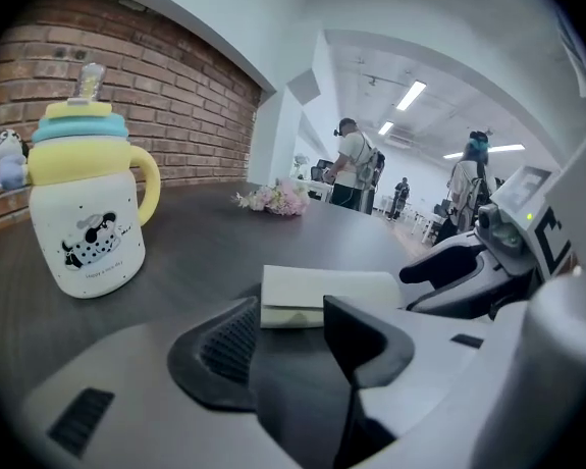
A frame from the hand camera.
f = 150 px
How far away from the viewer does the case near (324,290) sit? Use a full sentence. The range from the camera to the case near (324,290) is 5.5 inches.
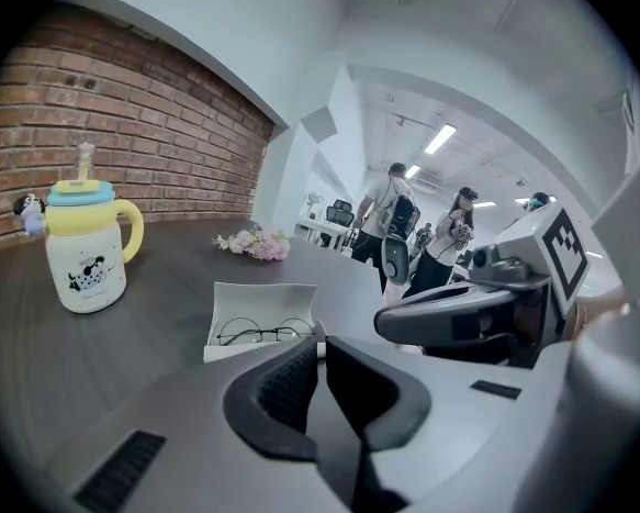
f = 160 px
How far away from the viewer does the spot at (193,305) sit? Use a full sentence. The range from the camera to the spot at (193,305) is 8.4 inches.
